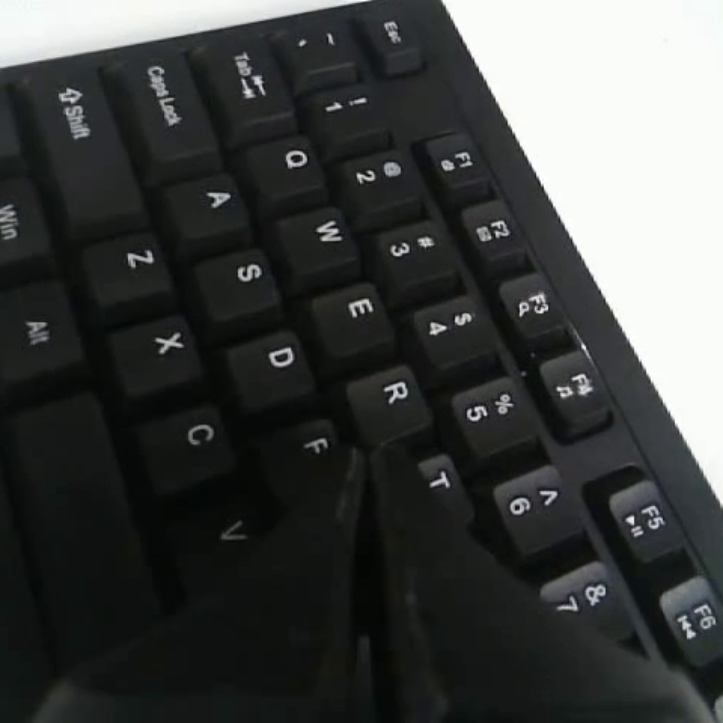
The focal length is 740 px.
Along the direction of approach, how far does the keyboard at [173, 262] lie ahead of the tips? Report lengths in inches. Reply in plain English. Approximately 1.7 in.
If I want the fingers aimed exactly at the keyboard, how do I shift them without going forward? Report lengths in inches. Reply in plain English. Shift 1.5 in left and 1.4 in up.
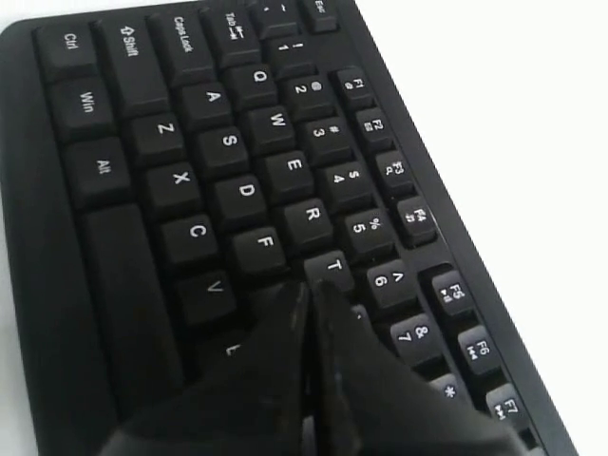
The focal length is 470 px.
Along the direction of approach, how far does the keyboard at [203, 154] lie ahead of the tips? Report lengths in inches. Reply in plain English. Approximately 2.0 in.
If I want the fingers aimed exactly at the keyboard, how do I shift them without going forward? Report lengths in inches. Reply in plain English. Shift 1.3 in left and 1.4 in up.
